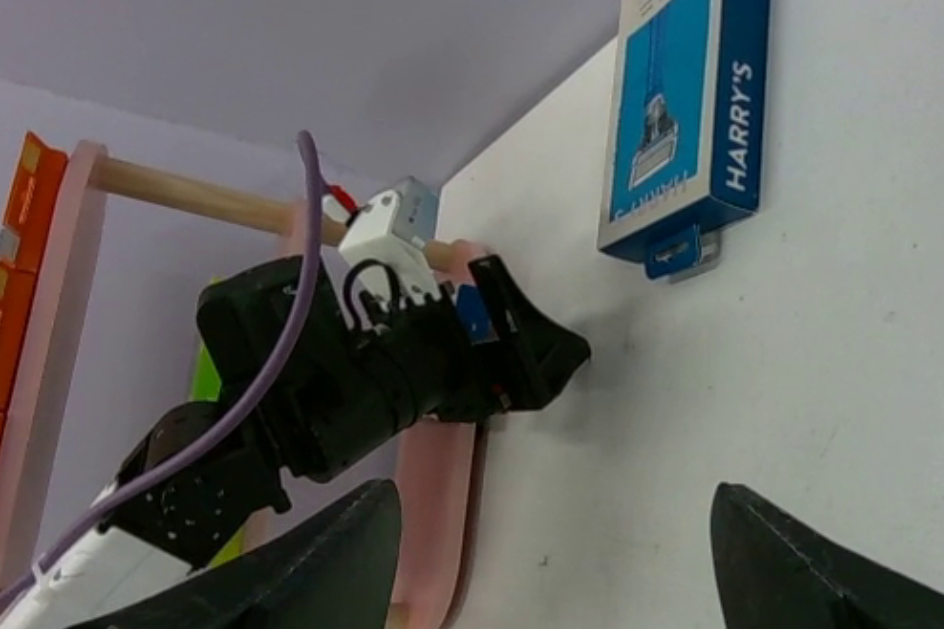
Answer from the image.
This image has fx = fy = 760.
What lateral offset separates the blue cardboard razor pack from the gripper's fingertips?
Options: 0.074 meters left | 0.074 meters right
0.074 meters right
How far ahead of the fingertips is the blue cardboard razor pack, measured along the gripper's pointing direction?
Options: 0.287 meters | 0.462 meters | 0.178 meters | 0.111 meters
0.287 meters
